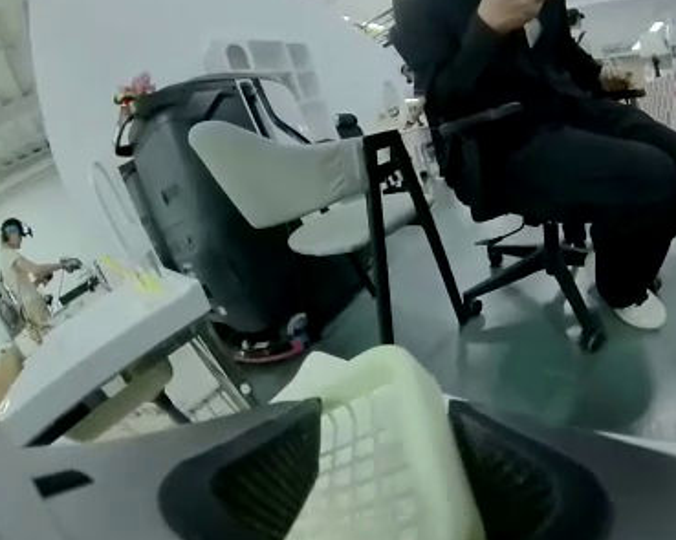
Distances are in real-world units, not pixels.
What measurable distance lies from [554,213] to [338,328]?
896 mm

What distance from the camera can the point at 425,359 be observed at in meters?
0.814

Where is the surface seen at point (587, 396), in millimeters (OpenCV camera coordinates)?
(571, 305, 458)

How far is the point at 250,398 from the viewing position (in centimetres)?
54.6

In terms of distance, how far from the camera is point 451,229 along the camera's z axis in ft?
5.552

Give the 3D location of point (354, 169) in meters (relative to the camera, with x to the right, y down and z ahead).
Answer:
(0.031, -0.208, 0.553)

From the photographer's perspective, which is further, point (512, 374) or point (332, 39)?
point (332, 39)

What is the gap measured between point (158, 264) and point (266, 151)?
1.074 ft

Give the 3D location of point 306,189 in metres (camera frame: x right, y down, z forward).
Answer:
(-0.067, -0.167, 0.567)

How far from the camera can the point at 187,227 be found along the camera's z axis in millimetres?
928

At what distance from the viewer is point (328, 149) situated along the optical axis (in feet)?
1.743

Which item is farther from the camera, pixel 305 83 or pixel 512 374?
pixel 305 83

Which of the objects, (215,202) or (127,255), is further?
(215,202)

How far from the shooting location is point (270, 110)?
101.2cm

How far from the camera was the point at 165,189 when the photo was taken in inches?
35.60

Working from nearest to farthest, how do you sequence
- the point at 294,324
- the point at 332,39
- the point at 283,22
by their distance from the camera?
the point at 294,324
the point at 283,22
the point at 332,39

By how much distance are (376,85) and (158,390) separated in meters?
4.165

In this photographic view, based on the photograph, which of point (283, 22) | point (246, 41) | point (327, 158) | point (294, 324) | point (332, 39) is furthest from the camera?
point (332, 39)

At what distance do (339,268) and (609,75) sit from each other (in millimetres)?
1219

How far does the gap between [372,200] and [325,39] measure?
337.7 centimetres

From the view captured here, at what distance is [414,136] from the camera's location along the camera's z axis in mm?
3520

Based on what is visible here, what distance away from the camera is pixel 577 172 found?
0.380m

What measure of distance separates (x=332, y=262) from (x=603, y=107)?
109.4cm
